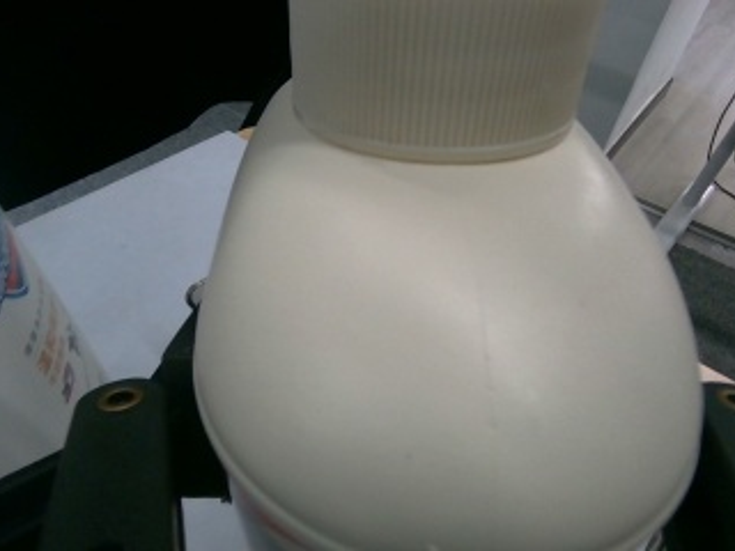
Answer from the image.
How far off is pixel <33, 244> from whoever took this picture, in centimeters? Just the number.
41.9
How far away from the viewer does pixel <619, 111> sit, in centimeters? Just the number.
149.6
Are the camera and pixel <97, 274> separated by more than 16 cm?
yes
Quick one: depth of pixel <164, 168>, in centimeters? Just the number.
50.0
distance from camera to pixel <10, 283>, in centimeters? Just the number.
19.4
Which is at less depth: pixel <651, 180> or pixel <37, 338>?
pixel <37, 338>
